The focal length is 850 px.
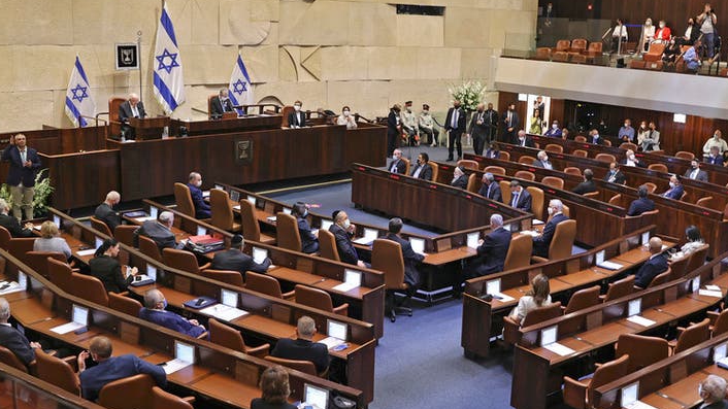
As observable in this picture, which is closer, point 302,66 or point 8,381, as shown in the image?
point 8,381

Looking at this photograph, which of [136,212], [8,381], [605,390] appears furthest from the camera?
[136,212]

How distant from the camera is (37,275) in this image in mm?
8509

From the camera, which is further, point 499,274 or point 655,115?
point 655,115

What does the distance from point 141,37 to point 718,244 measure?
1172 centimetres

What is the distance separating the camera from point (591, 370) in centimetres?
806

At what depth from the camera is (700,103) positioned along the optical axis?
61.7 ft

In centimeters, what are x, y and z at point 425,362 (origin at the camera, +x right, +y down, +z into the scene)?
(66, 168, 903)

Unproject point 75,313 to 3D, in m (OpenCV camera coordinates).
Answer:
(-2.58, 0.99, 7.88)

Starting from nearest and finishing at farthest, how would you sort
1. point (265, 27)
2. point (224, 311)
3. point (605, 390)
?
point (605, 390), point (224, 311), point (265, 27)

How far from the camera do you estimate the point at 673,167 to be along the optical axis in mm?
16942

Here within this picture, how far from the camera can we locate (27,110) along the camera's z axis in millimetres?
16336

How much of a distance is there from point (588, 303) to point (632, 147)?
1056cm

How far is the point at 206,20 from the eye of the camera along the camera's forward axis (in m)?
18.6

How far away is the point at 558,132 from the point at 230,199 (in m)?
9.80

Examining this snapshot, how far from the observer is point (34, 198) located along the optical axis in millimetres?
13728

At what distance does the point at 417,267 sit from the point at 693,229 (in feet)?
11.7

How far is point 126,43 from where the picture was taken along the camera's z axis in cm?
1744

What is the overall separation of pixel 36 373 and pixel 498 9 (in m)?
19.9

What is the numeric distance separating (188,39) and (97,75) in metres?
2.16

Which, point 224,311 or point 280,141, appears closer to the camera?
point 224,311

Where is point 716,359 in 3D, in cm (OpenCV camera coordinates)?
(316, 139, 742)

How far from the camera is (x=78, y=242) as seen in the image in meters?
10.8
